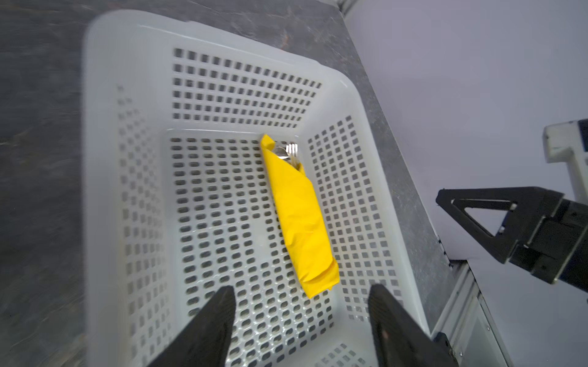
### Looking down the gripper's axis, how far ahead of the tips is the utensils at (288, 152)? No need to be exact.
24 cm

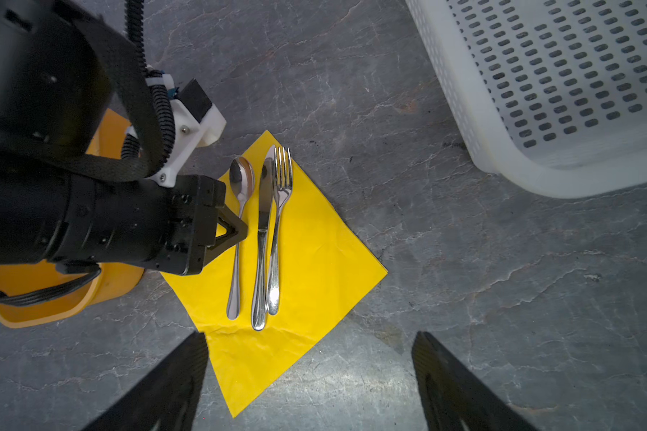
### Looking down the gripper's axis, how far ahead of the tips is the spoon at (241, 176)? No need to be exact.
19 cm

